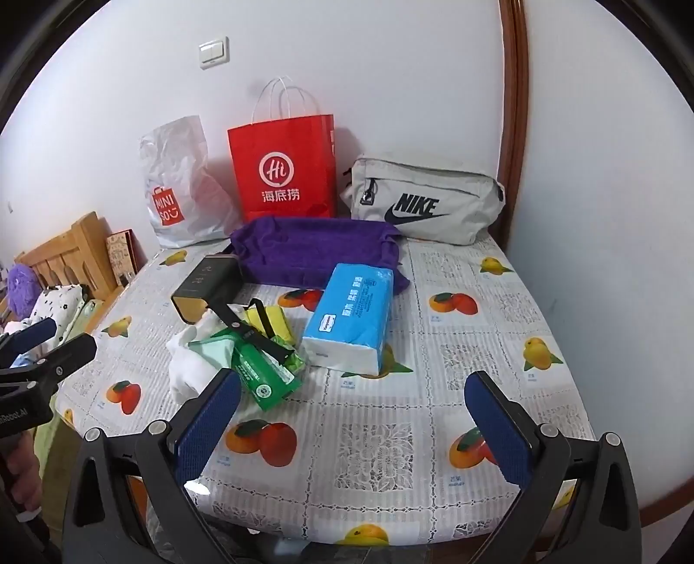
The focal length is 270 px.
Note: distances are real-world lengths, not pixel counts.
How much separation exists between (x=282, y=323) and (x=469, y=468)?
29.5 centimetres

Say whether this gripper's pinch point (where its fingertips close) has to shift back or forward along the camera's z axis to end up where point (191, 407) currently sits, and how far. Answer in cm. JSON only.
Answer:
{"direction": "back", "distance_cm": 5.7}

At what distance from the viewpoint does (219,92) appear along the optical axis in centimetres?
50.0

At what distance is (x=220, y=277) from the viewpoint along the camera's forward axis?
390 millimetres

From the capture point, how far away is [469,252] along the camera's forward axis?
0.548 metres

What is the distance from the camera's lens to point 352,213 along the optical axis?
0.612 metres

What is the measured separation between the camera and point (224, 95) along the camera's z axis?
0.509 meters

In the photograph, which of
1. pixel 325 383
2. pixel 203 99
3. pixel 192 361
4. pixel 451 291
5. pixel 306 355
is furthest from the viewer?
pixel 203 99

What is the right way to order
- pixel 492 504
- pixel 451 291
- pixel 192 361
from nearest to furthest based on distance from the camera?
pixel 492 504, pixel 192 361, pixel 451 291

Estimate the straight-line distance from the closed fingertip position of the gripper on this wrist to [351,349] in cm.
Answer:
16.8

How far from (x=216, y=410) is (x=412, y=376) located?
10.72 inches

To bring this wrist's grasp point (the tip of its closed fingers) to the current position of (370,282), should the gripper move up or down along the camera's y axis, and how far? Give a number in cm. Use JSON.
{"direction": "up", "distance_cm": 5.4}

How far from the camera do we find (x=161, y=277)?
1.657 feet

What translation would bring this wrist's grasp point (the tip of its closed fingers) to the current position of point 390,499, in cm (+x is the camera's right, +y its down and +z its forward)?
(3.6, 16.0, 7.2)

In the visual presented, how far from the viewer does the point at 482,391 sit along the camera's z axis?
0.276ft

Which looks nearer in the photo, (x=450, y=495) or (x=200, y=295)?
(x=450, y=495)

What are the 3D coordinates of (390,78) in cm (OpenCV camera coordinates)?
(9.5, -54.7, 50.4)

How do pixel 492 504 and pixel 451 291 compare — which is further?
pixel 451 291

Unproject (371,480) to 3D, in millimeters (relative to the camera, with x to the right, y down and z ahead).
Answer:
(18, 182, 217)

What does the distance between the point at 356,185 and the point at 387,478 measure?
1.907ft

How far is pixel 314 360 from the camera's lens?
12.85 inches

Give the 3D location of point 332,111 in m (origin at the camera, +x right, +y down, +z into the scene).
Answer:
(-0.053, -0.470, 0.565)

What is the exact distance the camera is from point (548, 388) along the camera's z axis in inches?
10.85

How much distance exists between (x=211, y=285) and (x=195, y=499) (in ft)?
0.997

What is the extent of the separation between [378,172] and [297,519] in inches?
24.59

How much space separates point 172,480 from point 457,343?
0.367m

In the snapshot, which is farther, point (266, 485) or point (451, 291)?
point (451, 291)
